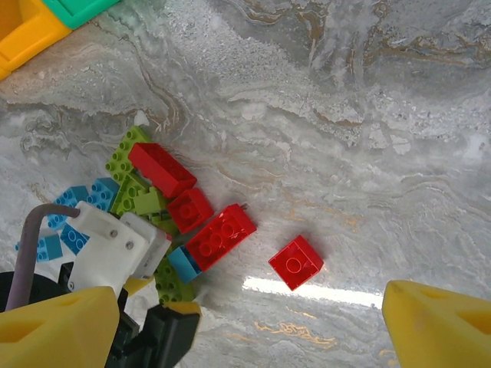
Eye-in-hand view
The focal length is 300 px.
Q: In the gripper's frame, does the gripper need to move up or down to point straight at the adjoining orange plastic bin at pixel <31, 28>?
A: Up
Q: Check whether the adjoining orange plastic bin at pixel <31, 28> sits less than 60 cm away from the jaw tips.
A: Yes
